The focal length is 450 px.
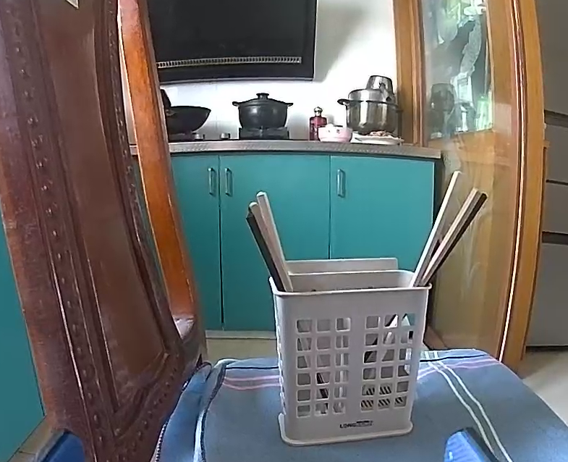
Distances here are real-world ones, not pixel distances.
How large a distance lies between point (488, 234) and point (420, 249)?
458 mm

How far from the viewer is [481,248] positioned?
131.4 cm

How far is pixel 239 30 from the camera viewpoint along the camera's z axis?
6.149 feet

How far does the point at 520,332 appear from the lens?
131.8 centimetres

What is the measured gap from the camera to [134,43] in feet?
1.436

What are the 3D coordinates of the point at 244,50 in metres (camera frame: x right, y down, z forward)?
(-0.172, -0.843, 1.945)

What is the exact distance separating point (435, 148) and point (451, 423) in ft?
4.983

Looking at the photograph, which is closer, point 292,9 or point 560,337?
point 560,337

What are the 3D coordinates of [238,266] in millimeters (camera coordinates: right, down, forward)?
(-174, 133, 1700)

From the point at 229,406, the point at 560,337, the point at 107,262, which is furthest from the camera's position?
the point at 560,337

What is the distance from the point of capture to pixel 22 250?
213 mm

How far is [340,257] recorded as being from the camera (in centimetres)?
170.8

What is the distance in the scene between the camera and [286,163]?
5.424ft

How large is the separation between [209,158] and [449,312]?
1054mm

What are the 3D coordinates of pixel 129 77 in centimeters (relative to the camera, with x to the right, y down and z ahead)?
(-16.0, -17.0, 44.1)

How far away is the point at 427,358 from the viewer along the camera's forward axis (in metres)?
0.550

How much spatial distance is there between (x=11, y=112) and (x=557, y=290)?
6.189 feet

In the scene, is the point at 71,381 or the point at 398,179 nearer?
the point at 71,381

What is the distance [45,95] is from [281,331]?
26.5cm

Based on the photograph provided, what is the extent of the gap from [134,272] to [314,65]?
6.420 feet

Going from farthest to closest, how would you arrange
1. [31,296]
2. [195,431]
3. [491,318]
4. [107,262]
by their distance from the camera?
[491,318], [195,431], [107,262], [31,296]

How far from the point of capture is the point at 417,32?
189.7 centimetres
